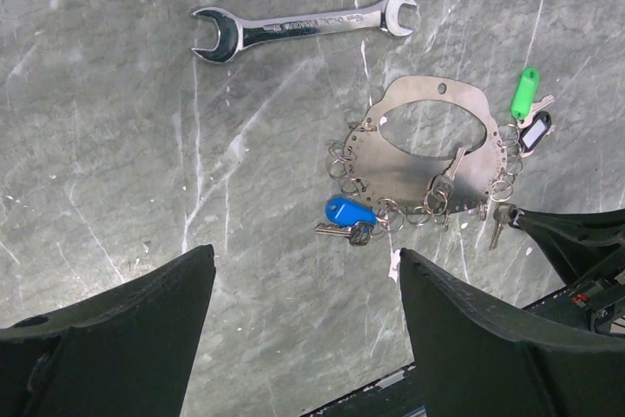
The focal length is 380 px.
**Question:** Suppose you tipped the photo onto its side so its top edge faced right. Which of the green tag located at (x=525, y=95) or the blue-tagged key located at (x=345, y=212) would sit nearer the left edge?
(A) the blue-tagged key (B) the green tag
**Answer:** A

**Question:** If the image is covered over from the top downward, is the green tag located at (x=525, y=95) hidden before the blue-tagged key located at (x=345, y=212)?
(A) yes (B) no
**Answer:** A

**Question:** Which vertical edge of the picture, right or left, is nearest to the green tag located at (x=525, y=95)?
(A) right (B) left
**Answer:** A

